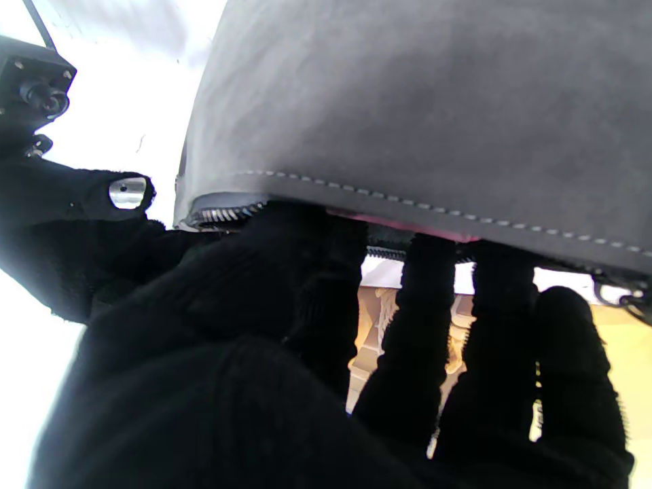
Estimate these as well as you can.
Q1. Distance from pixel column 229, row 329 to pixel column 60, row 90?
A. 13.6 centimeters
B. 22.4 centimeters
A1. B

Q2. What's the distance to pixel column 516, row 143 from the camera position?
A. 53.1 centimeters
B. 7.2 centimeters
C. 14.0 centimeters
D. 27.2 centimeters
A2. B

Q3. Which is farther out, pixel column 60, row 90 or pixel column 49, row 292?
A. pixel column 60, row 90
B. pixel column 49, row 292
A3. A

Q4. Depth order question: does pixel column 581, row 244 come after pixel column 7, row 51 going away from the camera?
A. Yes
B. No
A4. B

